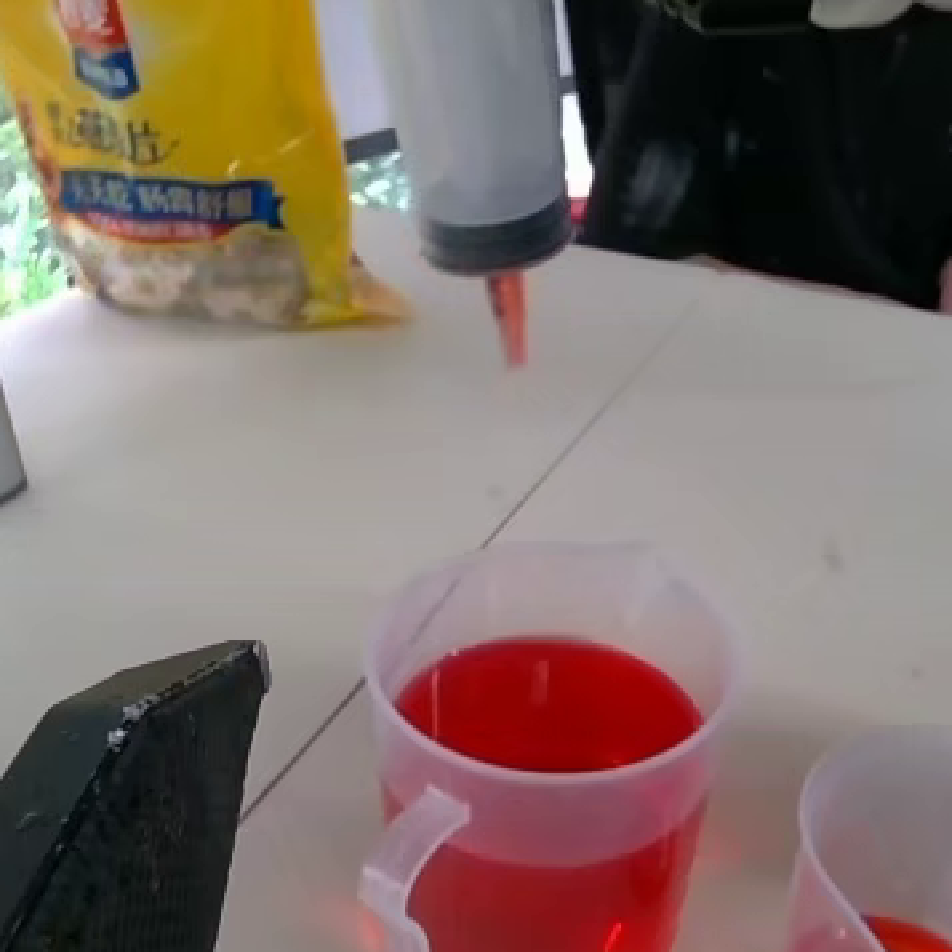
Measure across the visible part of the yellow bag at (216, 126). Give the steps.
Actual size ≈ 17.2 cm
Opposite edges: (39, 175), (327, 96)
Size in the image = √((327 − 39)² + (175 − 96)²) = 299 px
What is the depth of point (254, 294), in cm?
61.6
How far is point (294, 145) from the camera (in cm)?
57.7
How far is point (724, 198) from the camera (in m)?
0.93
